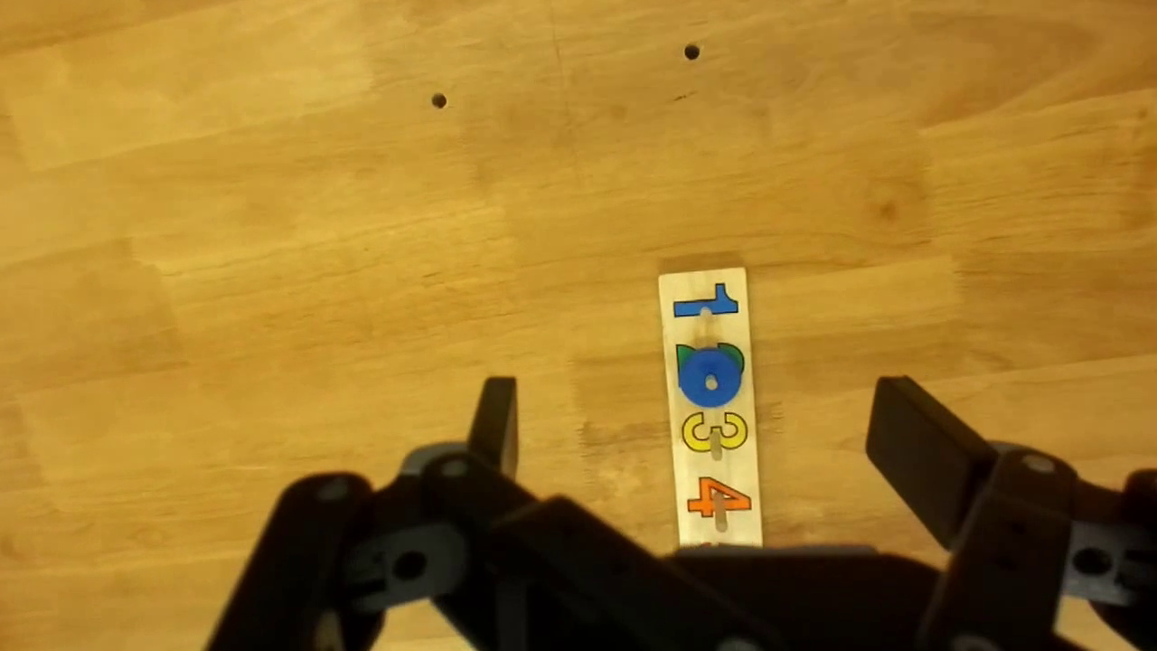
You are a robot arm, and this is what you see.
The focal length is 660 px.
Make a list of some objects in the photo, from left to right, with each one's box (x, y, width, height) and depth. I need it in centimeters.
wooden number peg board: [659, 269, 103, 277], 42.2 cm
blue ring: [678, 348, 64, 61], 41.9 cm

